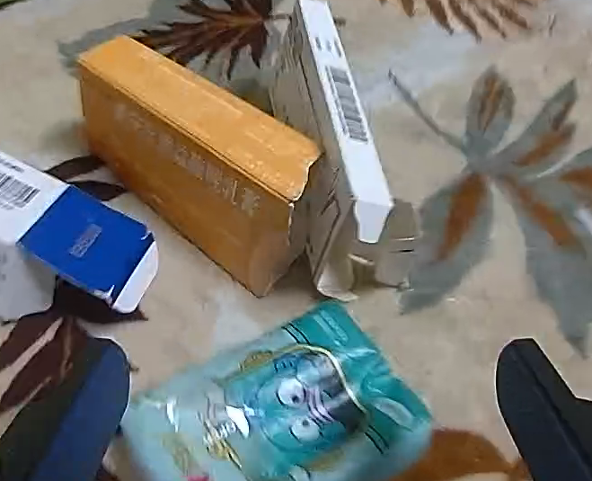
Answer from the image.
### How much greater is the camera distance to the spot at pixel 543,25 than to the spot at pixel 29,475? A rough figure will do. Use a full sentence.
Depth-wise, the spot at pixel 543,25 exceeds the spot at pixel 29,475 by 0.22m.

### Of the spot at pixel 239,329 and the spot at pixel 85,3, which one is farther from the camera? Use a full sentence.
Comparing the spot at pixel 85,3 with the spot at pixel 239,329, the object at greater depth is the spot at pixel 85,3.

### What's the camera's distance to the spot at pixel 244,435? A rough figure will do. Tell me briefly.
The spot at pixel 244,435 is at a depth of 0.14m.

### So how far away from us is the spot at pixel 173,271 in this picture? A rough figure will do. Tell me briefly.
The spot at pixel 173,271 is at a depth of 0.20m.

### Find the distance between the spot at pixel 322,52 and the camera. A rough figure will do. Use a full sentence.
The spot at pixel 322,52 has a depth from the camera of 0.19m.

### Estimate how far the spot at pixel 173,271 lies from the spot at pixel 543,25 in the physical scene. A rough figure will do. Use a full sentence.
From the spot at pixel 543,25 to the spot at pixel 173,271 it is 0.26m.

### Estimate how far the spot at pixel 85,3 lies from the spot at pixel 29,475 in the physical scene. A rough figure will do. Use a full sentence.
The spot at pixel 29,475 and the spot at pixel 85,3 sit about 0.31m from each other.

